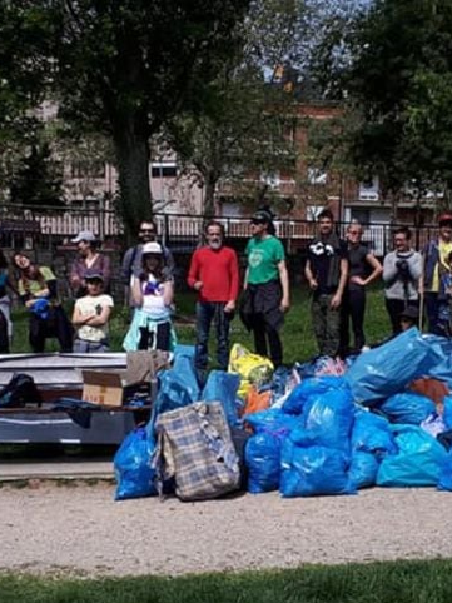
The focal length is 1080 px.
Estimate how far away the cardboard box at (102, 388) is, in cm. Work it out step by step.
Edges: (82, 388), (124, 388)
Actual span ≈ 32.3 cm
Span in pixels = 124 − 82 = 42 px
Depth = focal length × actual span ÷ span in pixels = 1080 × 32.3 ÷ 42 = 830.6 cm
